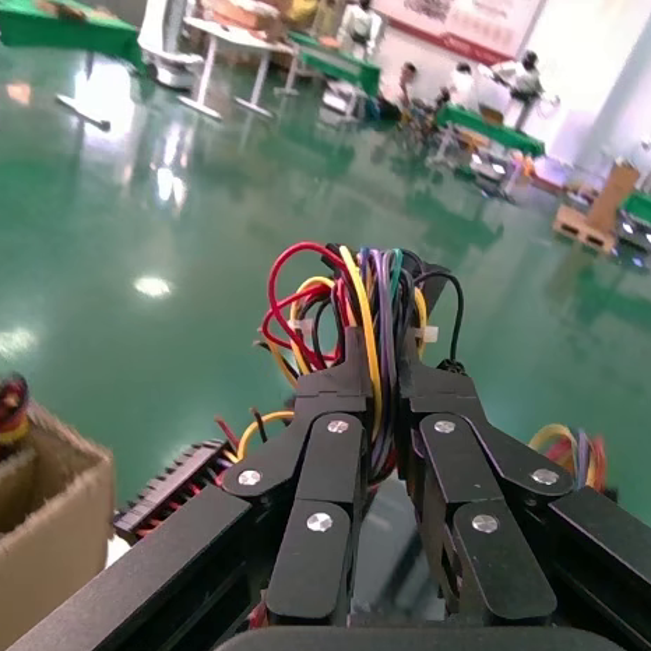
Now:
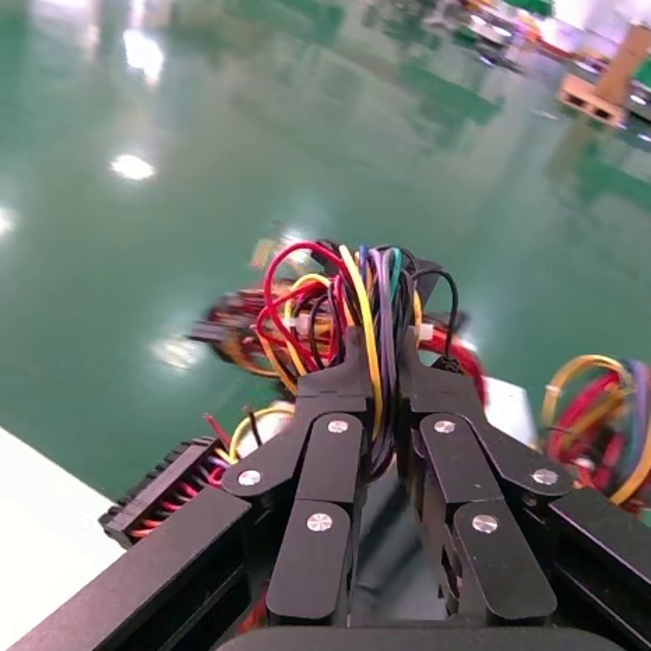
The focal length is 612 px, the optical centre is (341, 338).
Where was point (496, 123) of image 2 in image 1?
[496, 249]
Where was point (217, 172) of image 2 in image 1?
[243, 294]
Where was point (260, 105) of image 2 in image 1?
[281, 235]
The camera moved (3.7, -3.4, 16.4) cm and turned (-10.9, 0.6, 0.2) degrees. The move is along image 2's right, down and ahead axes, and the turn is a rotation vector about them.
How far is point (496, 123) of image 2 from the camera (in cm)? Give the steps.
Same point in image 1: (496, 249)
Lens distortion: small
Corrected for the turn = (496, 249) rotated by (10.9, -0.6, -0.2) degrees = (496, 125)
Shift in y = 125 - 123 = 2 px, too small to triangulate
Depth by eye: about 450.7 cm
